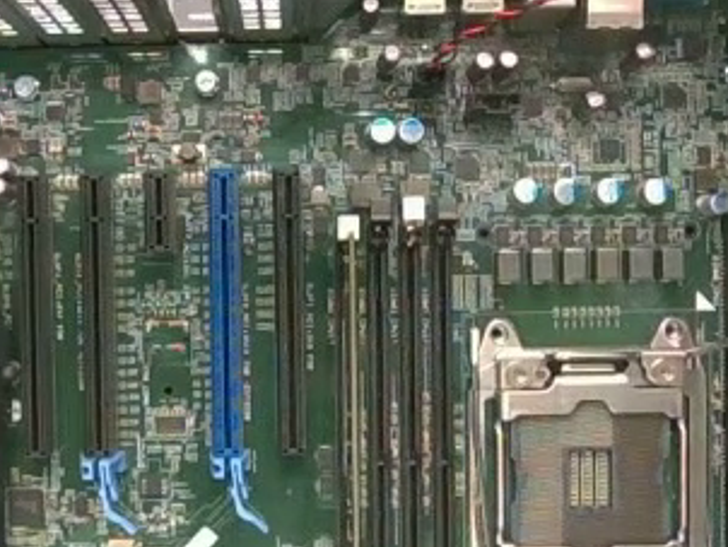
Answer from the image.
In camera coordinates, the empty CPU socket seen at (586, 475) has a depth of 31.3 cm.
From the viewpoint of this photo, the surface at (15, 514) is 30.1 cm away.
Looking through the camera, the surface at (244, 353) is about 30.7 cm away.
The surface at (150, 128) lies at a distance from the empty CPU socket seen at (586, 475) of about 18.1 cm.
Going straight from the surface at (95, 32) to the surface at (32, 524) covers 16.0 cm.
The distance from the camera to the surface at (150, 128) is 30.7 cm.
The distance of the surface at (80, 410) from the surface at (15, 514) is about 4.1 cm.
